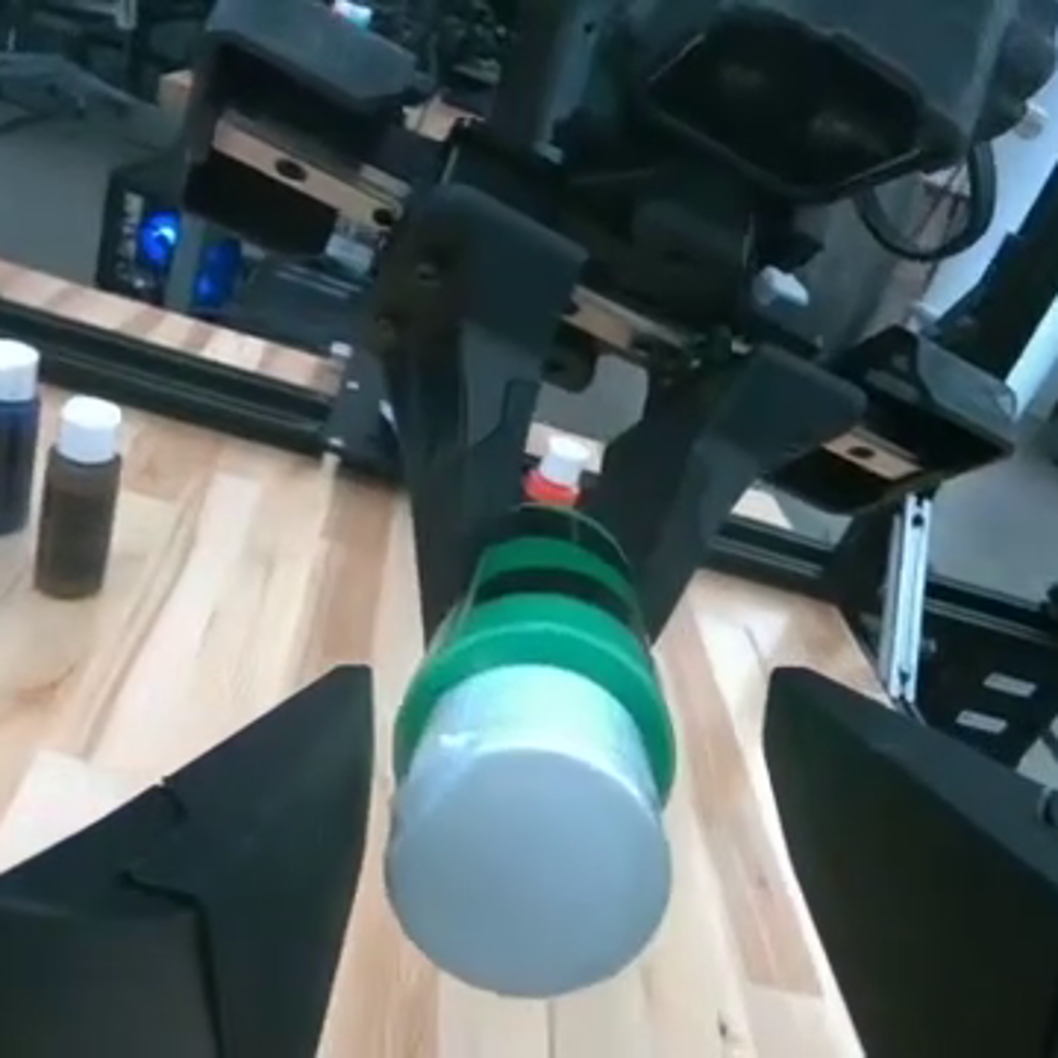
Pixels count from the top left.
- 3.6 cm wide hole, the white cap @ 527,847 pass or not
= yes
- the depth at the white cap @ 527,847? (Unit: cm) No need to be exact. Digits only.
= 8
